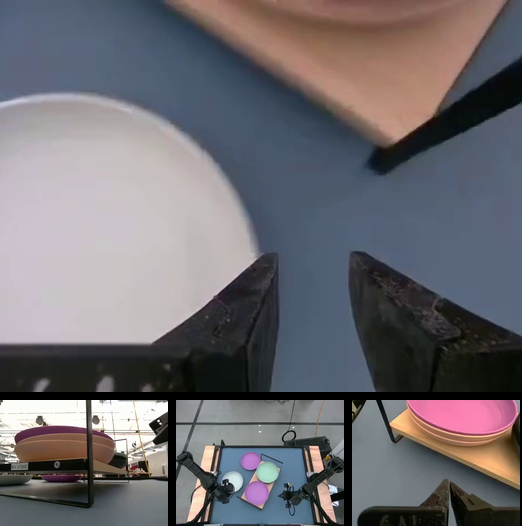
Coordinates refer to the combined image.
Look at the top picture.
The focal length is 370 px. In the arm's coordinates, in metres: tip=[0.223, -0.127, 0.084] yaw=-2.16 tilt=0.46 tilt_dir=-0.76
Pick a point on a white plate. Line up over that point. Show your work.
White plate: at (63, 227)
Going straight down, the gripper lands at: (282, 258)
Error right in the image ~ -0.120 m
Error up in the image ~ 0.017 m
Image right, in the arm's axes = (cos(yaw), sin(yaw)) = (cos(-2.16), sin(-2.16)) = (-0.556, -0.831)
Image up, in the arm's axes = (-sin(yaw), cos(yaw)) = (0.831, -0.556)
Move = error right * image right + error up * image up = -0.120 * (-0.556, -0.831) + 0.017 * (0.831, -0.556) = (0.081, 0.090) m
Goal = tip + move = (0.223, -0.127) + (0.081, 0.090) = (0.304, -0.037) m
Distance to move = sqrt(0.081**2 + 0.090**2) = 0.121 m
Already lined up (within 0.02 m)? 0.121 >= 0.02, so no
